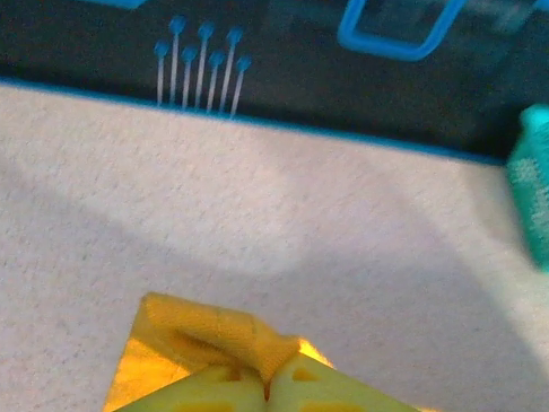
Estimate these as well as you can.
depth of the surface at (429, 18): 55.1 cm.
the surface at (338, 405) distance from viewpoint: 6.9 cm.
the surface at (192, 166) camera depth: 59.3 cm.
camera-to-surface at (402, 237) distance: 60.8 cm.
